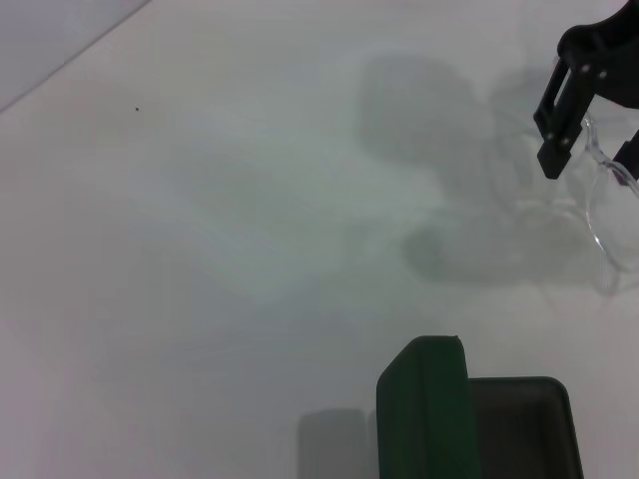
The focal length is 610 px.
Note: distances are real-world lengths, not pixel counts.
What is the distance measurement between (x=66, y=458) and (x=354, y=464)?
137mm

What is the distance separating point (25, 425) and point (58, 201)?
0.449 feet

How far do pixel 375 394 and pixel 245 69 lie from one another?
25.3 centimetres

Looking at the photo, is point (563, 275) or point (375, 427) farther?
point (563, 275)

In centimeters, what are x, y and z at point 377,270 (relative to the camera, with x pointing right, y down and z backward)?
(3.7, 1.7, -34.9)

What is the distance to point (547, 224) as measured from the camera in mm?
370

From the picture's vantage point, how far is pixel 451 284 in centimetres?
34.5

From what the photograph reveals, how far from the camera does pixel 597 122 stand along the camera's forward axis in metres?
0.42

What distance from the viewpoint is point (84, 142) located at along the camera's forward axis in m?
0.40

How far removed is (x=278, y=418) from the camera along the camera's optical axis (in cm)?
30.3

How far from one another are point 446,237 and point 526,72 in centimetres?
16.1

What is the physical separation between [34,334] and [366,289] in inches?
7.08

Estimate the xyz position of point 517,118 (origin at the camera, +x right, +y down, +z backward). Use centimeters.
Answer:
(13.9, -8.4, -41.7)

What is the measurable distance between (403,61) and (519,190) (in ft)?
0.44

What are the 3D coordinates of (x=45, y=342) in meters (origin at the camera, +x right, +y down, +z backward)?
(-0.140, 0.053, -0.322)

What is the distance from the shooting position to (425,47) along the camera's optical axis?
0.46 metres

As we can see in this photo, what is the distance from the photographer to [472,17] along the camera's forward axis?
47.4 centimetres

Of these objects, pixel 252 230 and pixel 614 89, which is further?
pixel 252 230

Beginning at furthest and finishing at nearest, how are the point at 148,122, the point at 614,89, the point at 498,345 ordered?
1. the point at 148,122
2. the point at 498,345
3. the point at 614,89

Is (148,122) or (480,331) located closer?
(480,331)

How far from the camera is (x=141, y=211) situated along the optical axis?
0.37 meters

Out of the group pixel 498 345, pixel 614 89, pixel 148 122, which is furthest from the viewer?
pixel 148 122

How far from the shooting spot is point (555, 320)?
1.098 feet
